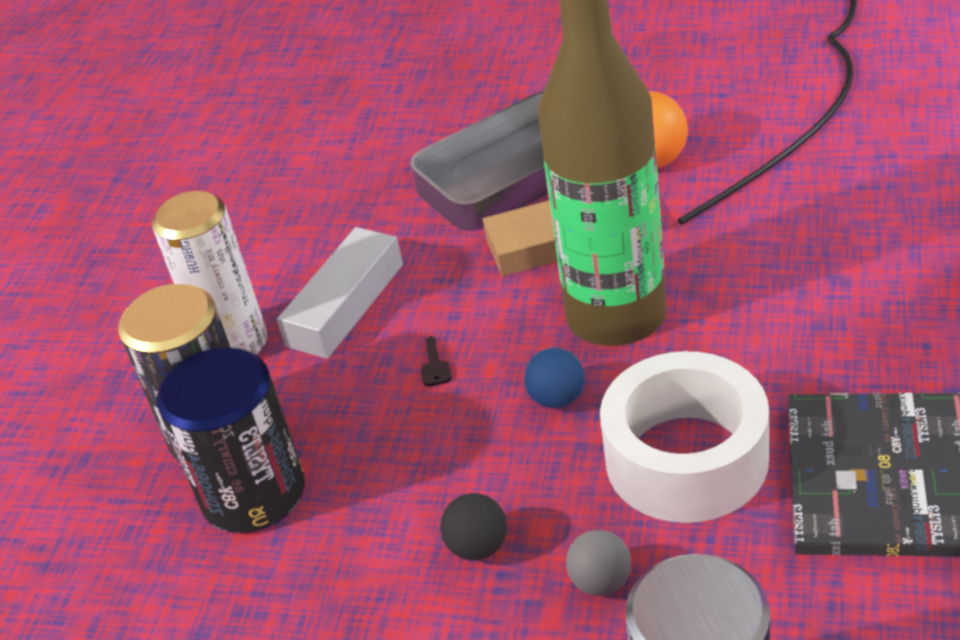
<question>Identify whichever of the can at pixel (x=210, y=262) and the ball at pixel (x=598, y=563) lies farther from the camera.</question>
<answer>the can</answer>
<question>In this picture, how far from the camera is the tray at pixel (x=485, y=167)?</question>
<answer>around 121.6 centimetres</answer>
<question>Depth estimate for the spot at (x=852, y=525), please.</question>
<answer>around 87.7 centimetres</answer>
